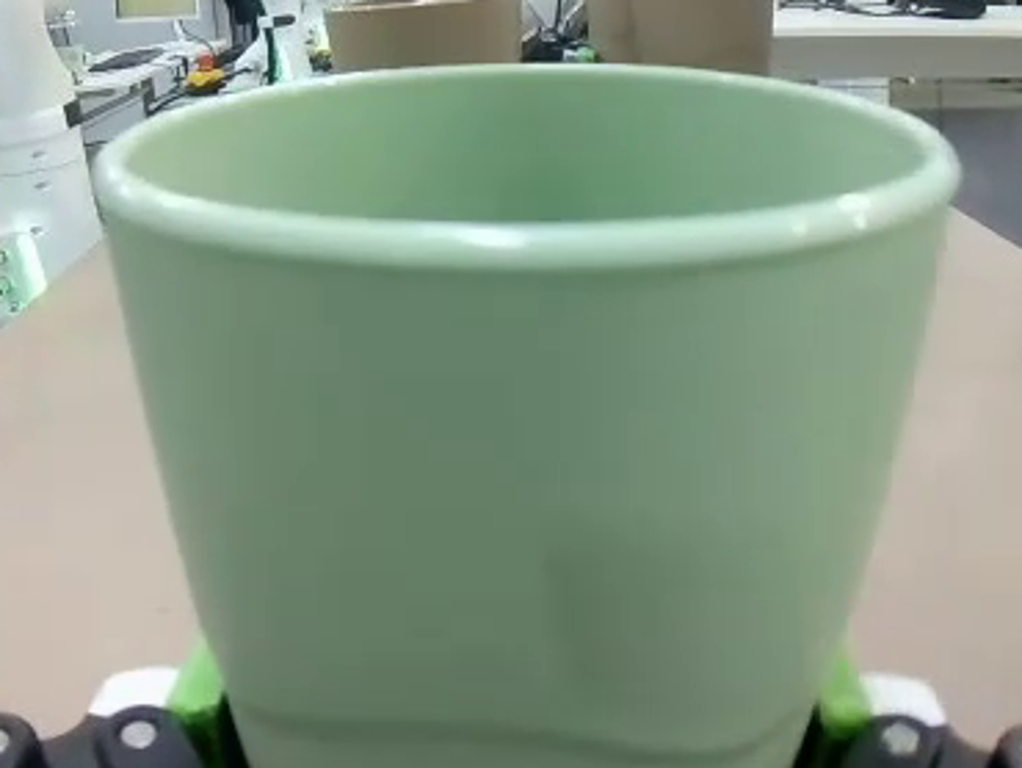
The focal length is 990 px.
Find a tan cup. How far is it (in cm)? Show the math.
Location: (454, 20)
Edge pixels: (330, 32), (520, 20)
Size in the image = sqrt((520 - 330)**2 + (32 - 20)**2) = 190 px
Real size ~ 8.2 cm
Distance = focal length * real size / size in the image = 990 * 8.2 / 190 = 42.7 cm
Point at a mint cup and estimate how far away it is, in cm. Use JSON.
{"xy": [526, 357], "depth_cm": 5.8}
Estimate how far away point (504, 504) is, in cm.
6.3
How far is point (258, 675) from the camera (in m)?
0.080
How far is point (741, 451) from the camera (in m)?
0.063
